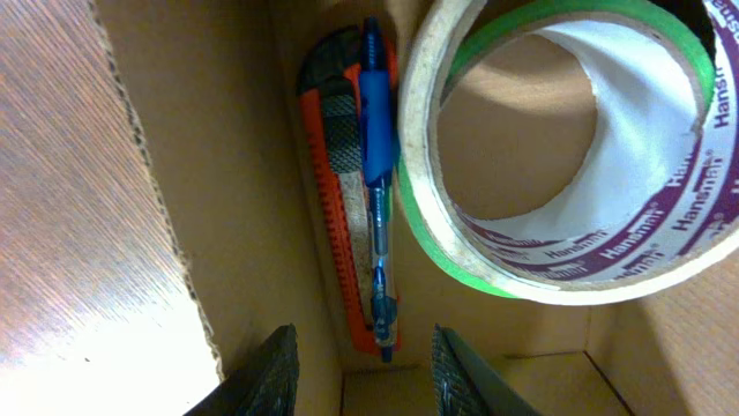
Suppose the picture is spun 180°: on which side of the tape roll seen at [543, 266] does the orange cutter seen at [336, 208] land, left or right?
right
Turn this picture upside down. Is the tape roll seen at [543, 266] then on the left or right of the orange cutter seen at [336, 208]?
left
